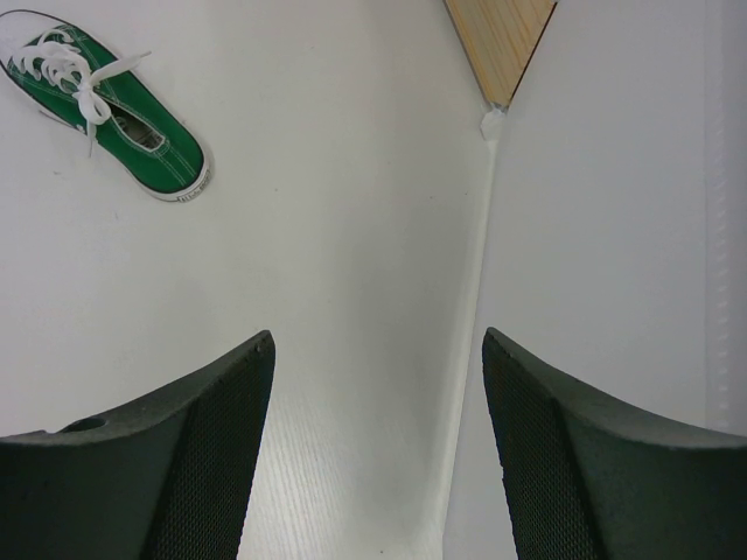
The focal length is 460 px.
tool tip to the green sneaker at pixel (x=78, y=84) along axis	11.2 inches.
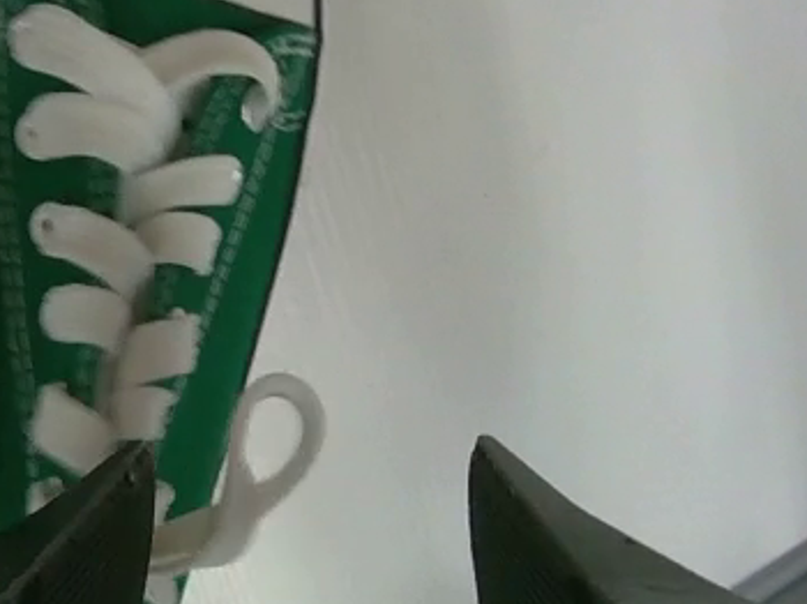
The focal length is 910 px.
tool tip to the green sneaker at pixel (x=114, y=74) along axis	2.4 inches.
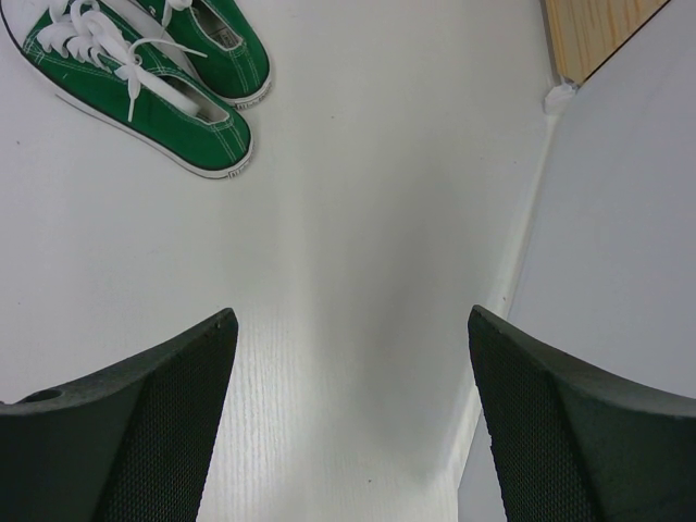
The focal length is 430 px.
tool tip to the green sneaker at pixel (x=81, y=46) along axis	10.5 inches.
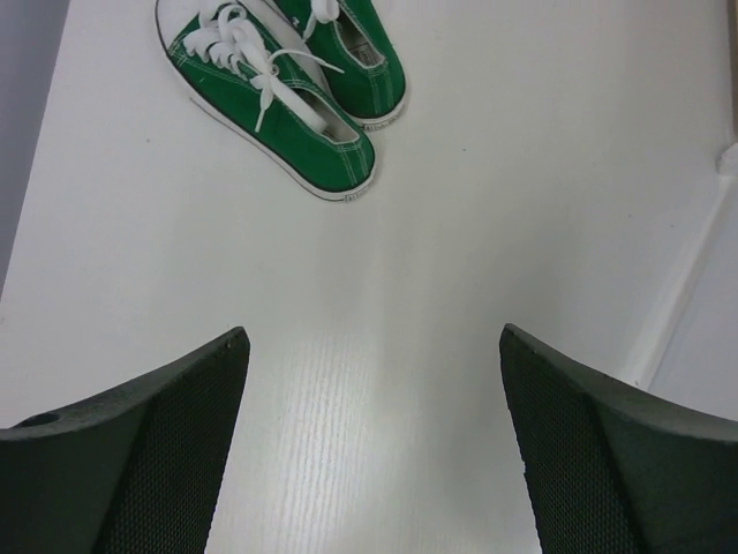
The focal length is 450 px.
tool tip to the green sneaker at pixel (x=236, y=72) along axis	10.5 inches.
